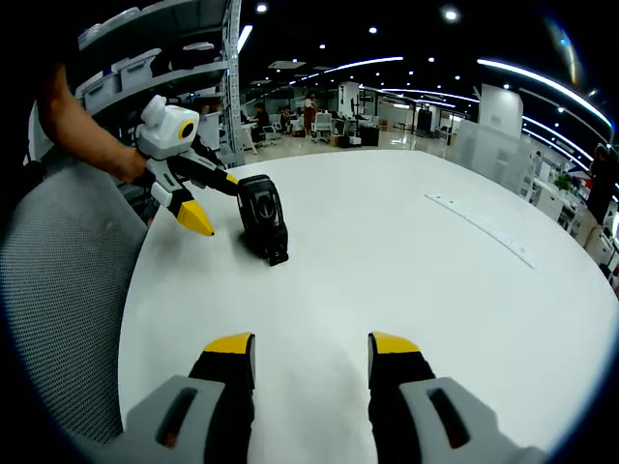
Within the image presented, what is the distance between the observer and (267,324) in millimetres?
175

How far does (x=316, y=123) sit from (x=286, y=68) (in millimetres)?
2062

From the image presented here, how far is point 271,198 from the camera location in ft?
0.758

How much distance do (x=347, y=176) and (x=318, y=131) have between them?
485.1 cm

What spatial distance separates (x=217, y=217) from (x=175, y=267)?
130 mm

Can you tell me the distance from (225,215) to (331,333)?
27.7 centimetres

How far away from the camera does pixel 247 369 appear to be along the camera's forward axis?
0.235 ft

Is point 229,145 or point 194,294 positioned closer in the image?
point 194,294

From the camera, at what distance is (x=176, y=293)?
0.196 m

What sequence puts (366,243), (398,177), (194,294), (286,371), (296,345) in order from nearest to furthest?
(286,371) < (296,345) < (194,294) < (366,243) < (398,177)

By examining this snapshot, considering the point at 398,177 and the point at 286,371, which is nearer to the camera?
the point at 286,371

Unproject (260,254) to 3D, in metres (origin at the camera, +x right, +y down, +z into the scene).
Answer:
(-0.066, 0.020, 0.253)

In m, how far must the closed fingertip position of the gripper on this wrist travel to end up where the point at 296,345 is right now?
0.047

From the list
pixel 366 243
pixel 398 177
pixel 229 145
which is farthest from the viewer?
pixel 229 145

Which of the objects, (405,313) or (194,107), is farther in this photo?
(194,107)

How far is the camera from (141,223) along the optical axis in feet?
0.999

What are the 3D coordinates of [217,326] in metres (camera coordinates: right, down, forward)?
(-0.092, 0.083, 0.168)

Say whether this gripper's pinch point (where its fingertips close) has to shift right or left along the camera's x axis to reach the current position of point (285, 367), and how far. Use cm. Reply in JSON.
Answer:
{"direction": "left", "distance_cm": 2.6}

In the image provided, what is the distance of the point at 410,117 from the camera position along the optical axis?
503.3 cm

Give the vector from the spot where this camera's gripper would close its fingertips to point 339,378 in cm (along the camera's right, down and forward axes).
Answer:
(1.7, 4.7, 0.7)

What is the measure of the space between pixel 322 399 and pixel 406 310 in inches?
4.64

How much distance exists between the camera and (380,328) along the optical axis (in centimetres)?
16.9

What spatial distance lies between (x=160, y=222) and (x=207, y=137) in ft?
3.282

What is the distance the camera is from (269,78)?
4738 mm

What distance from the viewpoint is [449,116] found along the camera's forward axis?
14.719 ft

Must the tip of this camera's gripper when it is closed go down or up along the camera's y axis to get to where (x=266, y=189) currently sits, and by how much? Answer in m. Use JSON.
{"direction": "up", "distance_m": 0.120}

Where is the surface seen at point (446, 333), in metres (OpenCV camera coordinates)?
(0.130, 0.093, 0.153)
